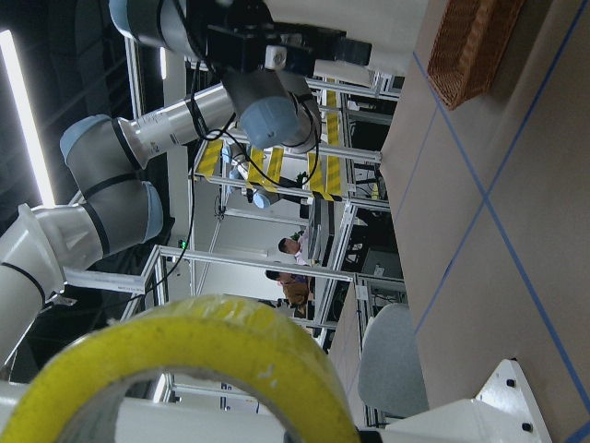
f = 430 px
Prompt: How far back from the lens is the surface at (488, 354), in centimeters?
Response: 67.1 cm or so.

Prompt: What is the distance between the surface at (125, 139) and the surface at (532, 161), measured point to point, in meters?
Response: I get 0.678 m.

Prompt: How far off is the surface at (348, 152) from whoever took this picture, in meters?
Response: Approximately 1.568 m.

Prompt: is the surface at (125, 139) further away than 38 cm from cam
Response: Yes.

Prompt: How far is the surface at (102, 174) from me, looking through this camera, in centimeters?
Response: 78.2 cm from the camera.

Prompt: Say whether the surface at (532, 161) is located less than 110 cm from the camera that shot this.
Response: Yes.

